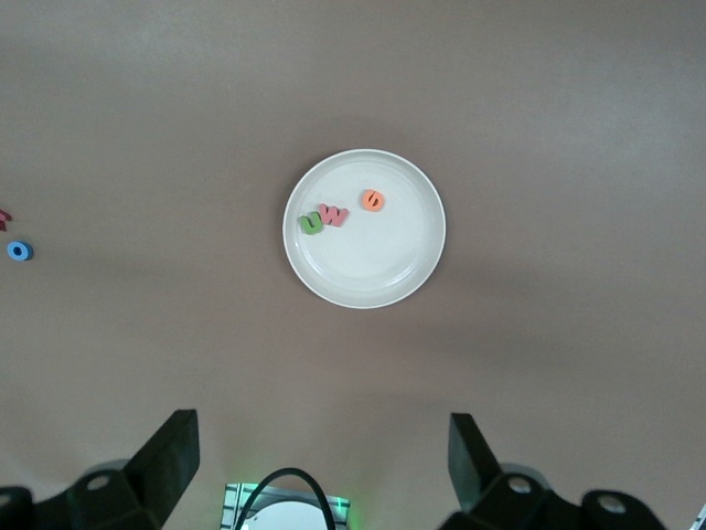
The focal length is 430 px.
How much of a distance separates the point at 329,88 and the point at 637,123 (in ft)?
1.23

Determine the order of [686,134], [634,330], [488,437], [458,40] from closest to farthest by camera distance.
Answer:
1. [458,40]
2. [686,134]
3. [634,330]
4. [488,437]

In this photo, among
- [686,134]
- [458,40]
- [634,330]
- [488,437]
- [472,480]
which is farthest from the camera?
[488,437]

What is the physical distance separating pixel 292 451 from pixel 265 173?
0.41 metres

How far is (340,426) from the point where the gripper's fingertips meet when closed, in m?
0.50

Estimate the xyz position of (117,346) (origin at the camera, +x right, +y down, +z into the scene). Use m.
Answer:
(-0.330, 0.110, 0.587)

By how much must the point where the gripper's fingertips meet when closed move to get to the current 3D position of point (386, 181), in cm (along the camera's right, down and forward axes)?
(4.8, -16.3, 35.7)

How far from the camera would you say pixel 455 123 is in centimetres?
50.8

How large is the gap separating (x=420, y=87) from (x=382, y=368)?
0.37 m

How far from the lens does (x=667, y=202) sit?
542 millimetres

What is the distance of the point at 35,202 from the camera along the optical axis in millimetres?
525

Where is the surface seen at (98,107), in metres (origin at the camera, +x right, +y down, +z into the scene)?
(-0.300, -0.186, 0.494)

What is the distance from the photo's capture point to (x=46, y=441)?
63.1cm

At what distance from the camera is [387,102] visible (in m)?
0.50

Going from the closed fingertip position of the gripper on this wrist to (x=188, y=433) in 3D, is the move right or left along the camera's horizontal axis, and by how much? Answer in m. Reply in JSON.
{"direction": "left", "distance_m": 0.045}

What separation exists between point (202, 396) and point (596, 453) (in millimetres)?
603

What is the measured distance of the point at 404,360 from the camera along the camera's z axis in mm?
601

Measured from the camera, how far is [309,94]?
1.625ft

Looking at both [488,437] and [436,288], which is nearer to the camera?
[436,288]

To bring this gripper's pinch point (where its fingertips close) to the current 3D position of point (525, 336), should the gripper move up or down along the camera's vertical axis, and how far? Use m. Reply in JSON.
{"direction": "down", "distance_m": 0.037}

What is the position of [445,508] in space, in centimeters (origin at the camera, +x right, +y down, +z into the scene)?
(14.4, 39.0, 68.3)

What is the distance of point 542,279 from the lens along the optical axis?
0.57 meters

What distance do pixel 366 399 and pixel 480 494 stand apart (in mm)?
523

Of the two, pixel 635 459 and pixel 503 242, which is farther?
pixel 635 459

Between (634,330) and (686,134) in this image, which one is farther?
(634,330)

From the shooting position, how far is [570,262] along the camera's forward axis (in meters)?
0.56

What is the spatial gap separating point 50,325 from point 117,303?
4.01 inches
